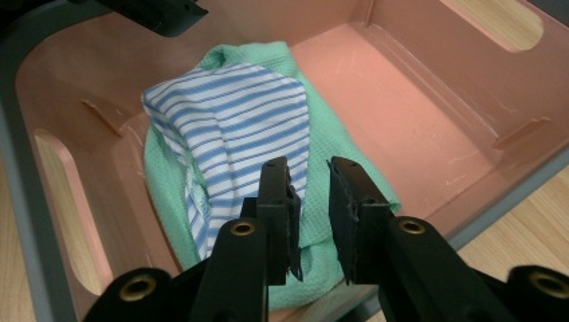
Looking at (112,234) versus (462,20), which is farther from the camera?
(462,20)

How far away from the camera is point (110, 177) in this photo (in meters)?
0.187

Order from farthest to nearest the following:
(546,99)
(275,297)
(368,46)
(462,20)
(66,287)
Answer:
(368,46) → (462,20) → (546,99) → (275,297) → (66,287)

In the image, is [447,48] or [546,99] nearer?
[546,99]

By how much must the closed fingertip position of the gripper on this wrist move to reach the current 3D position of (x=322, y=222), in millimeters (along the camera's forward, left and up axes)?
(50, -13, -28)

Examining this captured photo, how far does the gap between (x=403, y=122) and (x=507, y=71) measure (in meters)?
0.071

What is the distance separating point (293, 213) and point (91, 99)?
170 mm

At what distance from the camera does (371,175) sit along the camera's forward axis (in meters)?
0.168

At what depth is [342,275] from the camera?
0.503ft

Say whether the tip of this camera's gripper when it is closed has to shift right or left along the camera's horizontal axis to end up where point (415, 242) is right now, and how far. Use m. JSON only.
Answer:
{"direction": "right", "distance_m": 0.020}

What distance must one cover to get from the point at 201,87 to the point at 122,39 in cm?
5.4

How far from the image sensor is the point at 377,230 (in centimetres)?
7.3

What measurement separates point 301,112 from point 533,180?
0.122m

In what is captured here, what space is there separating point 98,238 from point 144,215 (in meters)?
0.054

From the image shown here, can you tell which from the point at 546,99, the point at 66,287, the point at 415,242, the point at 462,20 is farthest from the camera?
the point at 462,20

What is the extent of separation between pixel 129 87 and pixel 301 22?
0.469ft

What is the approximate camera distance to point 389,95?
23.0cm

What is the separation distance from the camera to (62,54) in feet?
0.518

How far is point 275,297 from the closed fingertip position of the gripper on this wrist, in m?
0.069

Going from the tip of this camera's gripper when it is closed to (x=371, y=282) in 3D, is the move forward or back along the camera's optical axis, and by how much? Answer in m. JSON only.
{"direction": "back", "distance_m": 0.037}

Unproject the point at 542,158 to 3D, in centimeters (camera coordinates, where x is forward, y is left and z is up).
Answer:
(12.1, -10.8, 0.1)

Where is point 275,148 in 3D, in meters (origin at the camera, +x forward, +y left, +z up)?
(0.183, 0.005, 0.008)

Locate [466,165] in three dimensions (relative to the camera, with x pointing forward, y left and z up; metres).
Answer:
(0.203, -0.128, -0.004)

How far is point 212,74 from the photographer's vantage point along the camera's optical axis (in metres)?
0.190

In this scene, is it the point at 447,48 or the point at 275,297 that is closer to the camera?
the point at 275,297

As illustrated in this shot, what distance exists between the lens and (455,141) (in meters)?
0.211

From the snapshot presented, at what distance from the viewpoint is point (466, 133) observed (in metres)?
0.214
